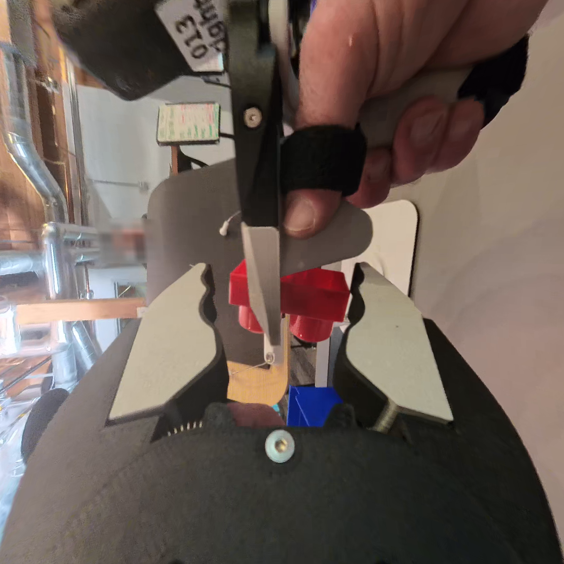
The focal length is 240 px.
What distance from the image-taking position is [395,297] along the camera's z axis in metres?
0.097

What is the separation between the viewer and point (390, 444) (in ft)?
0.162

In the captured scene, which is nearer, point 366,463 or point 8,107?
point 366,463

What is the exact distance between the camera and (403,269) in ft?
1.010

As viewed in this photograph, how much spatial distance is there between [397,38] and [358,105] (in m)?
0.020

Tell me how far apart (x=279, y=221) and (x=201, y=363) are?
62mm

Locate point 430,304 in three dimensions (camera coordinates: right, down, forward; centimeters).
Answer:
(17.2, 2.6, 27.5)

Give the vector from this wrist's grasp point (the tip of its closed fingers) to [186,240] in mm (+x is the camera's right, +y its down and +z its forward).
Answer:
(-155, -56, 239)

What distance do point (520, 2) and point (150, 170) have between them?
15.708 ft

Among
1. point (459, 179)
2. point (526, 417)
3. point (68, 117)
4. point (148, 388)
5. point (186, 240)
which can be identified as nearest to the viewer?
point (148, 388)

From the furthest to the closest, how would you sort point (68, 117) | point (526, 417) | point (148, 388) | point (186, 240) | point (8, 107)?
point (68, 117)
point (8, 107)
point (186, 240)
point (526, 417)
point (148, 388)

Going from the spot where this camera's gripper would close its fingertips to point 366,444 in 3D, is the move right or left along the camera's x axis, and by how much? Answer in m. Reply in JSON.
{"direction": "right", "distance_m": 0.017}

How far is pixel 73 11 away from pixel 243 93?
88mm

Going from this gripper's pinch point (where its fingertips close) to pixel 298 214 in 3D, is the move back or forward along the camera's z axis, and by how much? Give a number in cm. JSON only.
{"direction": "back", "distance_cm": 4.9}

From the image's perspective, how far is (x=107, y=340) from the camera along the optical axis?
3.507 metres

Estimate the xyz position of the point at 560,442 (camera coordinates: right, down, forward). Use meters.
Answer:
(0.203, 0.117, 0.172)

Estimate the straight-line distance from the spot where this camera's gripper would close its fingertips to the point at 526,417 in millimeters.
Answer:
235

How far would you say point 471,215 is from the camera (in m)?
0.230

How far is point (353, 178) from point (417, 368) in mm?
71

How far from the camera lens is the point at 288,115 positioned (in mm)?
100

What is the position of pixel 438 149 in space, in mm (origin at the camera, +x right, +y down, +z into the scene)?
(73, -62, 110)

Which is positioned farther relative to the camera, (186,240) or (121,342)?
(186,240)

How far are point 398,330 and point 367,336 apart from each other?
0.040 feet

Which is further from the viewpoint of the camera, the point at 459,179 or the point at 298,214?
the point at 459,179

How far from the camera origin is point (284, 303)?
0.124 metres

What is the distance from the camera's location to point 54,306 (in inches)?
86.55

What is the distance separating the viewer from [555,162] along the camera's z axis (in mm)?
173
